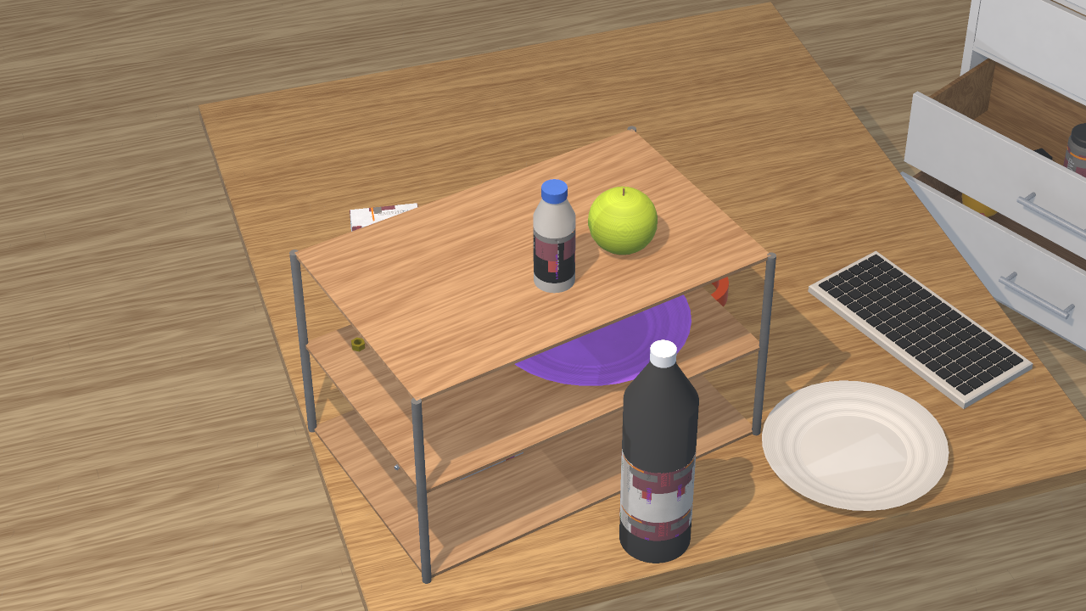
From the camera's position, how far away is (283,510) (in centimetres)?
356.3

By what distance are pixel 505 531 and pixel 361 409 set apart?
236 mm

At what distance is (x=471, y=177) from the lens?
311.7 cm

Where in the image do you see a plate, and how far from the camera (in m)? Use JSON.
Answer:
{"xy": [855, 445], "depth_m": 2.672}

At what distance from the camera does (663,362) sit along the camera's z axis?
2.35 m

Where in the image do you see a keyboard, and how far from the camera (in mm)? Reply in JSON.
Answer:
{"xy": [920, 329], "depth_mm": 2825}

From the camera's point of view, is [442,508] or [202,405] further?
[202,405]

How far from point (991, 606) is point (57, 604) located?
1531 millimetres

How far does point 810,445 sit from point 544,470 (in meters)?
0.35

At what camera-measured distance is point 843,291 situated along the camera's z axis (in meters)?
2.89

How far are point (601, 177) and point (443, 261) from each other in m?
0.26

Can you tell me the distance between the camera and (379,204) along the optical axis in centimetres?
306.9

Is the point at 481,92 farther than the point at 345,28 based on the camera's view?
No

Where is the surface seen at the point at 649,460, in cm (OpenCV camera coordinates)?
(12.4, 18.0, 241.3)

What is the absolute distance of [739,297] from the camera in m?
2.90

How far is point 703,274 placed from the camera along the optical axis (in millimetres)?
2477

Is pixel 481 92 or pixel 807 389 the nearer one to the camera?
pixel 807 389

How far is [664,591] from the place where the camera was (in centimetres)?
341.9

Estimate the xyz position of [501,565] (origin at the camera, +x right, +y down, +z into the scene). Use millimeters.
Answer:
(-50, 316, 2522)
